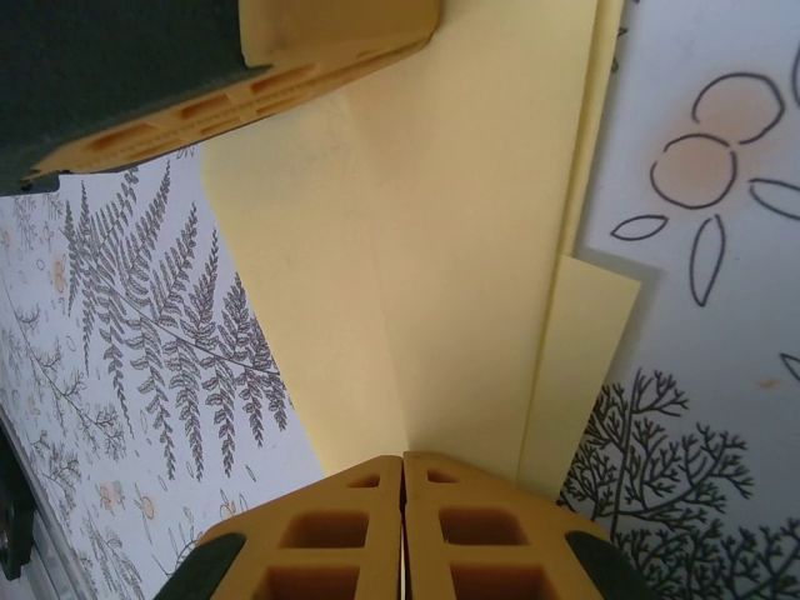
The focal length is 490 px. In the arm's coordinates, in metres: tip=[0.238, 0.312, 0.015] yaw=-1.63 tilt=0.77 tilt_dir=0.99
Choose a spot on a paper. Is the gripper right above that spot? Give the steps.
Paper: pixel (440, 155)
Going straight down, the gripper lands at: (412, 473)
Offset right in the image ~ 0.009 m
Offset up in the image ~ 0.059 m
Image right, in the arm's axes = (cos(yaw), sin(yaw)) = (cos(-1.63), sin(-1.63)) = (-0.059, -0.998)
Image up, in the arm's axes = (-sin(yaw), cos(yaw)) = (0.998, -0.059)
Move = offset right * image right + offset up * image up = 0.009 * (-0.059, -0.998) + 0.059 * (0.998, -0.059) = (0.058, -0.012) m
Target = tip + move = (0.238, 0.312) + (0.058, -0.012) = (0.296, 0.300) m
Length of the move = sqrt(0.058**2 + (-0.012)**2) = 0.059 m
Lined up (within 0.02 m)? 0.059 >= 0.02, so no
